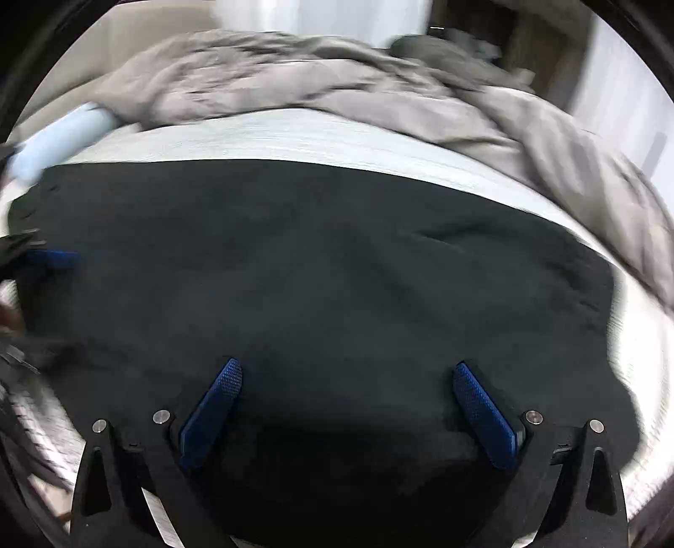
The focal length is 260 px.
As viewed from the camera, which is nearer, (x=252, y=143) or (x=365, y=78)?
(x=252, y=143)

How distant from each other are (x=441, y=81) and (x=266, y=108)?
469mm

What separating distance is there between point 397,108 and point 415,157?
201 millimetres

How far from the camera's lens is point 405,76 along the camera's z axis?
1.617 feet

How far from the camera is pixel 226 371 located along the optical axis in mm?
97

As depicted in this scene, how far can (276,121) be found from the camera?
47.1 cm

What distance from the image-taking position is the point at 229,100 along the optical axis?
19.37 inches

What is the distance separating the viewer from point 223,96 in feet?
1.588

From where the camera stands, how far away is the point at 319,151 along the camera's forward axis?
14.50 inches

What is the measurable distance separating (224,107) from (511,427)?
765 millimetres

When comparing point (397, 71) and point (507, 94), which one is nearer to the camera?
point (507, 94)

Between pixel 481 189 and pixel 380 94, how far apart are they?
1.206 ft

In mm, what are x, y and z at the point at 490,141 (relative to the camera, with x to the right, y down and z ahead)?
(323, -324, 441)

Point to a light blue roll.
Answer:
[59, 139]

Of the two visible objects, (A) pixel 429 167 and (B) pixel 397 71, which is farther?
(B) pixel 397 71

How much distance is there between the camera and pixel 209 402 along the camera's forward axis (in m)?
0.078

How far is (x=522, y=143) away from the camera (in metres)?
0.408

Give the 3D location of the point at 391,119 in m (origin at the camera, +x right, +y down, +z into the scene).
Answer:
(0.106, -0.382, 0.491)
